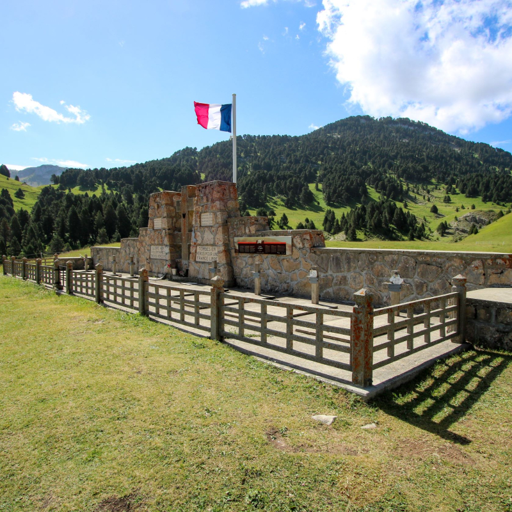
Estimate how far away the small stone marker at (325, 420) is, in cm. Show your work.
Edge pixels: (311, 416), (336, 418)
Physical size across the line of sight ≈ 25.1 cm
Size in the image = √((336 - 311)² + (418 - 416)²) = 25 px
Focal length ≈ 350 px
Depth = focal length × physical size / size in the image = 350 × 25.1 / 25 = 351.4 cm
